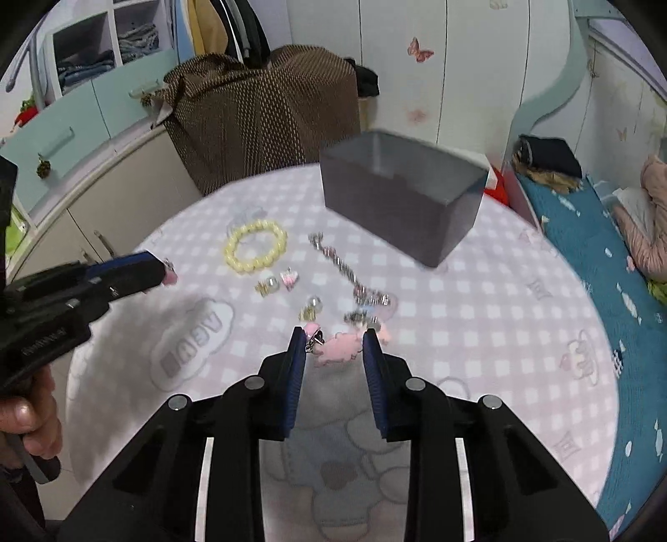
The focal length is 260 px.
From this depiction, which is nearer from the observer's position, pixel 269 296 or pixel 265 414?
pixel 265 414

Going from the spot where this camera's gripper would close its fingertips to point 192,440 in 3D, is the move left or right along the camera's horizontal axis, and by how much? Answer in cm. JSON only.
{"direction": "left", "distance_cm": 4.3}

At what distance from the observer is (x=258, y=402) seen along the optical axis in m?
0.07

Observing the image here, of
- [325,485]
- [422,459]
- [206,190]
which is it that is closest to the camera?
[422,459]

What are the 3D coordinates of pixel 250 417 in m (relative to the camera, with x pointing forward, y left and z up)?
(0.063, 0.024, -0.042)

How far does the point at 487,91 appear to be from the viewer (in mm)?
815

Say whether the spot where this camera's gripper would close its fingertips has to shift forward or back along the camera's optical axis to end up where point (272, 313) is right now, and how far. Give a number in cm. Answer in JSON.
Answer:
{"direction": "forward", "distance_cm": 6.7}

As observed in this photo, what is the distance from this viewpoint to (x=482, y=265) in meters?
0.21

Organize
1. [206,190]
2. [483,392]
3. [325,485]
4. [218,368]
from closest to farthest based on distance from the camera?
[325,485], [483,392], [218,368], [206,190]

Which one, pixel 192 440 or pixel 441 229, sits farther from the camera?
pixel 441 229

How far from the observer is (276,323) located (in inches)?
7.48

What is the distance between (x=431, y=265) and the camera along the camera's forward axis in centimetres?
20.7

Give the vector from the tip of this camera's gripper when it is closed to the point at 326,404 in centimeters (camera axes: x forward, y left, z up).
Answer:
(1.8, 0.6, -4.7)

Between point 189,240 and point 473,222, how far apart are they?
319 millimetres

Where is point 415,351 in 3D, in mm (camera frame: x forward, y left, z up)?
(165, -57, -55)

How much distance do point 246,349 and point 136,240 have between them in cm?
74.3

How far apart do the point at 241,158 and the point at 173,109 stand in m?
0.33

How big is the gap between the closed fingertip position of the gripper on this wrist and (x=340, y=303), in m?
0.07

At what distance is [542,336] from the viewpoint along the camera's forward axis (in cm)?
15.3

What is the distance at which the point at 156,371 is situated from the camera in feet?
0.54

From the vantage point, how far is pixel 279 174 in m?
0.35

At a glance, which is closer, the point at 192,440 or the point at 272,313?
the point at 192,440

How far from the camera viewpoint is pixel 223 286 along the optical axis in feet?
0.72

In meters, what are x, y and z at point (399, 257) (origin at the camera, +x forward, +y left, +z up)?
(0.223, -0.058, 0.013)

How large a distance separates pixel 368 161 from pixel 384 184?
0.12m

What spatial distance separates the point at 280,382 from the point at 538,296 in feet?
0.74

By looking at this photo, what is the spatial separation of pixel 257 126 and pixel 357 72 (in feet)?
1.85
